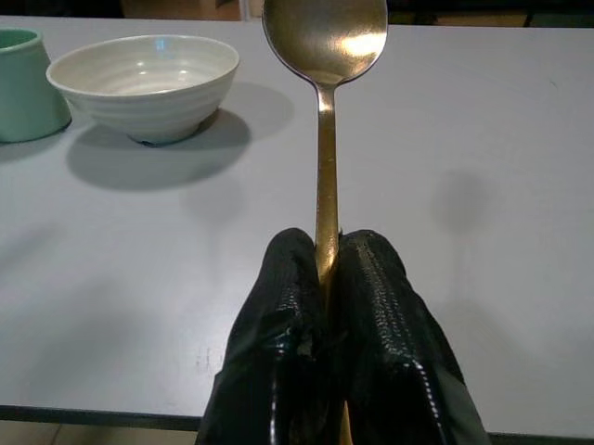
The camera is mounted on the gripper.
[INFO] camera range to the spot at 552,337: 188 millimetres
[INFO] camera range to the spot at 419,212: 261 millimetres
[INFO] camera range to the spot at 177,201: 273 millimetres
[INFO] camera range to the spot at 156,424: 160 millimetres
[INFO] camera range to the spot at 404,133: 347 millimetres
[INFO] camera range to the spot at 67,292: 212 millimetres
